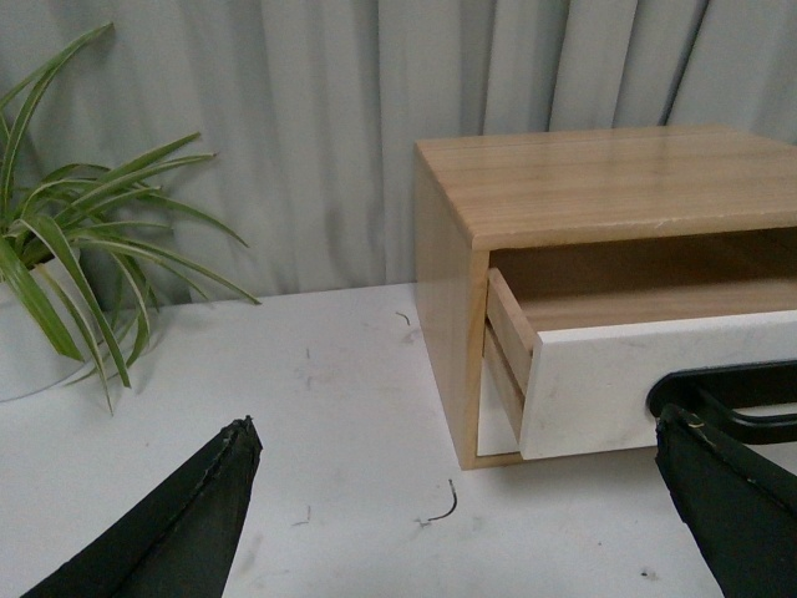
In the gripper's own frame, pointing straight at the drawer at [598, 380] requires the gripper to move down.
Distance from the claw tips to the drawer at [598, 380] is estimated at 16 centimetres.
